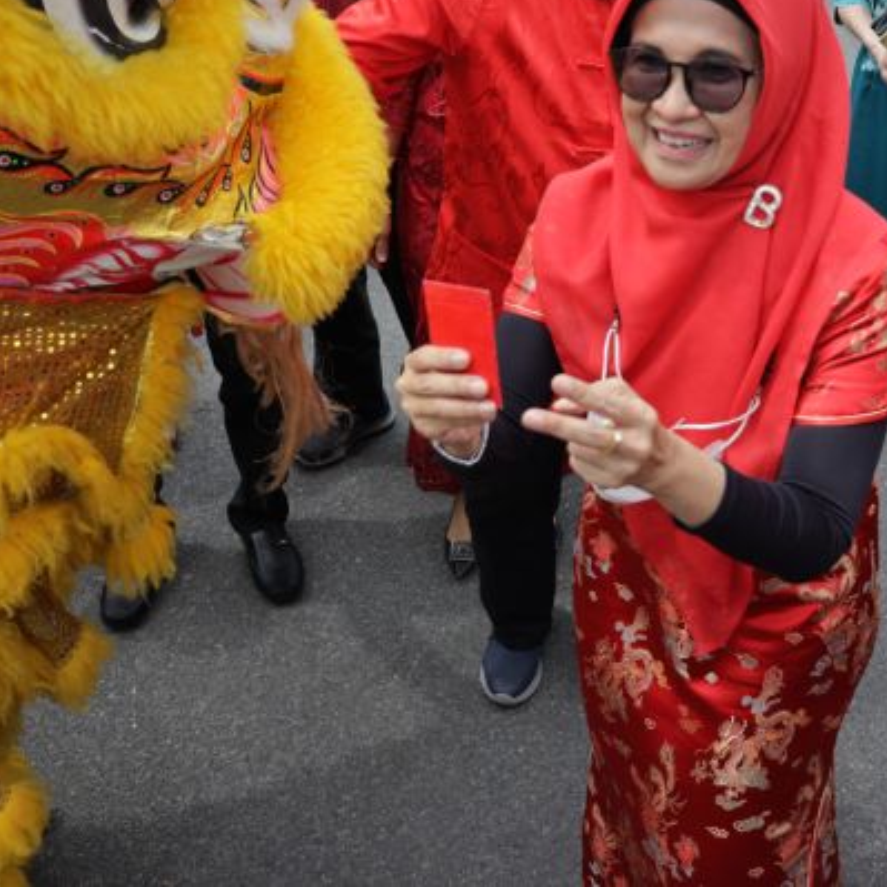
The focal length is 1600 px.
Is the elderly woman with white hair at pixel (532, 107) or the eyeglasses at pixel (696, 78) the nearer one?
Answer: Measured from the camera, the closer of the elderly woman with white hair at pixel (532, 107) and the eyeglasses at pixel (696, 78) is the eyeglasses.
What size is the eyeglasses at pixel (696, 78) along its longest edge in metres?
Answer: Lengthwise, the eyeglasses at pixel (696, 78) comes in at around 0.14 metres.
